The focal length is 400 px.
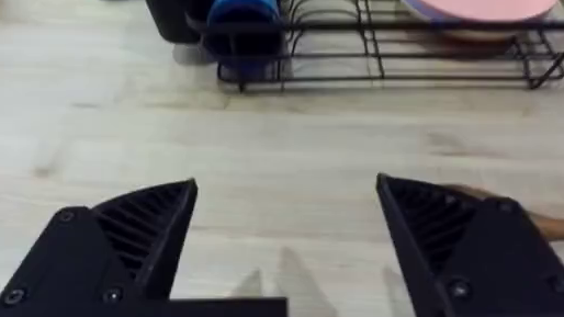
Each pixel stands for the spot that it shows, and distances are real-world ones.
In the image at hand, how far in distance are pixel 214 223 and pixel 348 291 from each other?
12.3 centimetres

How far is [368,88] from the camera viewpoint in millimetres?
430

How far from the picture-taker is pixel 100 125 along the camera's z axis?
409 mm

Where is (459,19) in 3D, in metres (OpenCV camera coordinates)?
(0.175, -0.138, 0.393)

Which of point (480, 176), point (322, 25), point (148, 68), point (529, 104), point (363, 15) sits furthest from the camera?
point (363, 15)

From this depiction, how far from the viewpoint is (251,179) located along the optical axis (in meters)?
0.37

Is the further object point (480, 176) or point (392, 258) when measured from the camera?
point (480, 176)

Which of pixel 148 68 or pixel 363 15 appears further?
pixel 363 15

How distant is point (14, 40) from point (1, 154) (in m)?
0.18

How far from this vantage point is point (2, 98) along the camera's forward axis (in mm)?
434

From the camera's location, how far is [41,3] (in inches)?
20.92

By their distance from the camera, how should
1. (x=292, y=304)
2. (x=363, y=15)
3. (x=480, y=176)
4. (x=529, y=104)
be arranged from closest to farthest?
(x=292, y=304) < (x=480, y=176) < (x=529, y=104) < (x=363, y=15)

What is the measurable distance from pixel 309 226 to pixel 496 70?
28.0cm

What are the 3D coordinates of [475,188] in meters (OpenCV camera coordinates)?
(0.173, 0.026, 0.361)

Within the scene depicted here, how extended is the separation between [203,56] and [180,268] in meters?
0.25

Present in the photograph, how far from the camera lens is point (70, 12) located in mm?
519

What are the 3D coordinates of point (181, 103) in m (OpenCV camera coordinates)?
(-0.106, -0.058, 0.423)

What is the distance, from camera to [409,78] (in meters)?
0.43

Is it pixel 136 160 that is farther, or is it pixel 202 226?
pixel 136 160

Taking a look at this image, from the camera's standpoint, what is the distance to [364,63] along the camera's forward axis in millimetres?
452

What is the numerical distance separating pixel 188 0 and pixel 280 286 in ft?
0.91

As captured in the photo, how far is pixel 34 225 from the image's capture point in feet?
1.14

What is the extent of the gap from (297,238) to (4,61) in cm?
40.4
